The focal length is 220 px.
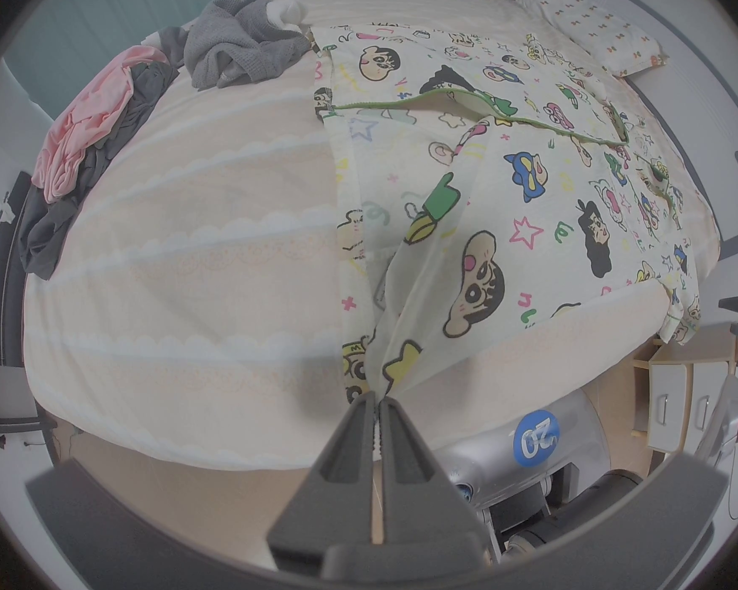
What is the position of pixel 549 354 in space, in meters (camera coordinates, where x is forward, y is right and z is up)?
(0.119, 0.121, -0.041)

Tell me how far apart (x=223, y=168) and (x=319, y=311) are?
0.15 metres

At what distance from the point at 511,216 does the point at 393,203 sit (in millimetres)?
76

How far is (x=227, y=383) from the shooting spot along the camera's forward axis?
0.11m

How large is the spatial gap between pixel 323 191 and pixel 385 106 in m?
0.10

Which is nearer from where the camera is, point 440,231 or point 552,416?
point 440,231

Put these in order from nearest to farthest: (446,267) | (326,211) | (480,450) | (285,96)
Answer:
(446,267) < (326,211) < (285,96) < (480,450)

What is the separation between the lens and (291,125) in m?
0.15

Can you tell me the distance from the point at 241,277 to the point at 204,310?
0.109ft

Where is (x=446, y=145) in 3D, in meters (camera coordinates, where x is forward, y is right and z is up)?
(0.143, 0.060, 0.116)

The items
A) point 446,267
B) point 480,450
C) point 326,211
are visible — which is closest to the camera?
point 446,267

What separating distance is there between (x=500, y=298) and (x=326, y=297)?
9.9 cm

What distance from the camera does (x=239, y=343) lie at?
117mm

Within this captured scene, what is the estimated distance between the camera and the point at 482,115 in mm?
142

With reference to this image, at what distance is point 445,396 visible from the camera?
0.12 meters

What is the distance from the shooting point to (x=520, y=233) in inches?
4.63

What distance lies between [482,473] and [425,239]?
0.36m

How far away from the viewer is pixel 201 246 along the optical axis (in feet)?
0.42

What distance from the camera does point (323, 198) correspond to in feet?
0.44

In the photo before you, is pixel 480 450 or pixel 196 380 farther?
pixel 480 450

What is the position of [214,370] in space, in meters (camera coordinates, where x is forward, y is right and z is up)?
(0.115, -0.095, -0.047)

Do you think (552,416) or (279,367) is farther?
(552,416)

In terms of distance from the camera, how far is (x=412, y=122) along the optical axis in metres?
0.15
